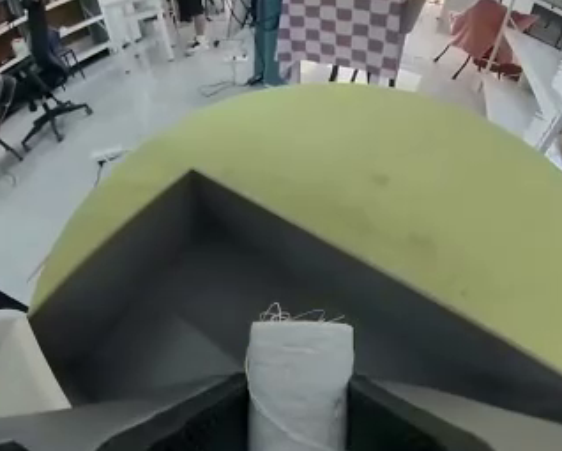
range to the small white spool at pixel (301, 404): 8.7 centimeters
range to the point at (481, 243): 19.5 centimeters
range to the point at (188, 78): 230.3 centimeters
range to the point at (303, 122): 30.0 centimeters
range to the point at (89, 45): 309.4 centimeters
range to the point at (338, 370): 9.0 centimeters
